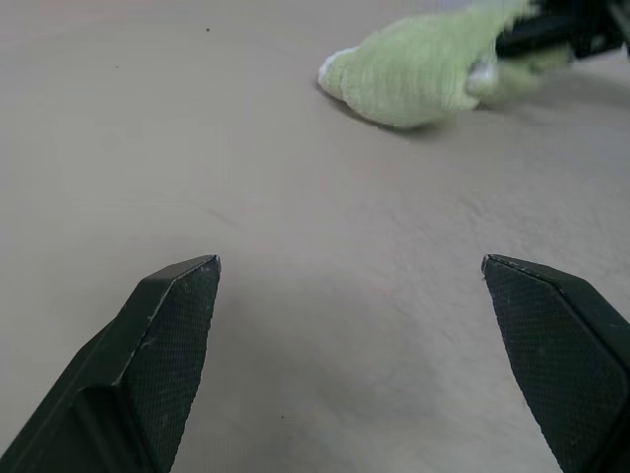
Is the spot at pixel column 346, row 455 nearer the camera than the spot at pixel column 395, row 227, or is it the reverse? The spot at pixel column 346, row 455.
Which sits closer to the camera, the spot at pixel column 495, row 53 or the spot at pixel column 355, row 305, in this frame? The spot at pixel column 355, row 305.
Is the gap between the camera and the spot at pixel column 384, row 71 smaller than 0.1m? Nope.
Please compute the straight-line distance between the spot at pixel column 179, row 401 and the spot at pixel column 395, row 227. 0.142m.
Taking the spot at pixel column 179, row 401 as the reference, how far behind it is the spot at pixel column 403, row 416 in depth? 0.056m.
